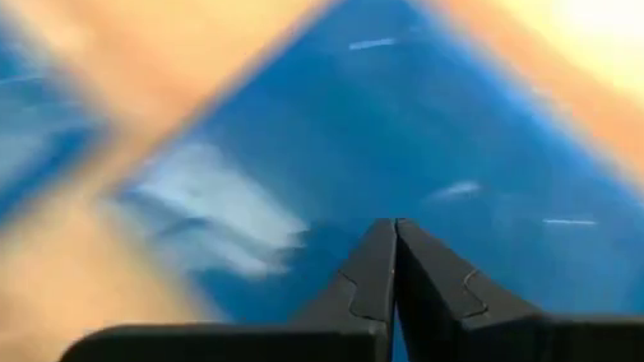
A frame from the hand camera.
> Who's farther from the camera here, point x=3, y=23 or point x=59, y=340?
Point x=3, y=23.
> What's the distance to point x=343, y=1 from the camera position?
0.167 m.
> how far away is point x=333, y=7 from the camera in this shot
0.167 m.
